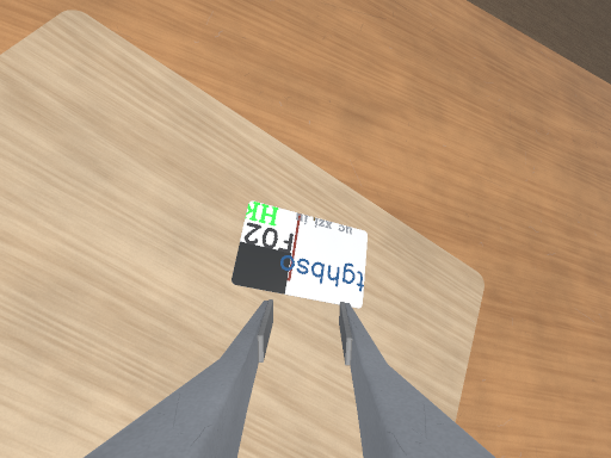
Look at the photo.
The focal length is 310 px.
The card sits 6 cm from the gripper's fingertips.
From the hand camera's perspective, the point at (x=569, y=179) is offset from the gripper centerline by 4 cm up.
Per the wrist feed, pointing the jaws at the point at (x=590, y=427) needs a move down.
Only counting the approach direction, the point at (x=590, y=427) is forward of the fingertip plane by 8 cm.
To be aimed dead at the point at (x=292, y=18), I should move in my camera view up.
In the pointing direction, the distance still to close between the jaws and the point at (x=292, y=18) is 16 cm.
